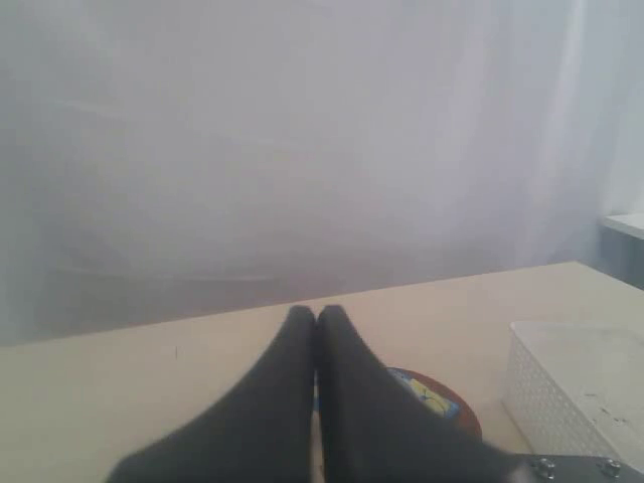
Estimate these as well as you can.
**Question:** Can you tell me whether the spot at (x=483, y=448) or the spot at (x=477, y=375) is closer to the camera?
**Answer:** The spot at (x=483, y=448)

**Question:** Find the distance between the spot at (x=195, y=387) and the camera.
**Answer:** 576 mm

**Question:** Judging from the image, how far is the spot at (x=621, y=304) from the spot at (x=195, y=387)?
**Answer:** 741 mm

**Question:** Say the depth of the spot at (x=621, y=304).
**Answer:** 881 mm

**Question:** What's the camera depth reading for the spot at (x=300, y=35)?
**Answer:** 715 mm

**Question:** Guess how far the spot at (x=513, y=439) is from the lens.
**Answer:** 508 mm

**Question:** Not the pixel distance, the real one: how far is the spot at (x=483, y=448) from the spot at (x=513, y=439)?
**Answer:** 521 mm

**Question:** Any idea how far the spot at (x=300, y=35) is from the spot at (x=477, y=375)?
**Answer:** 519 mm

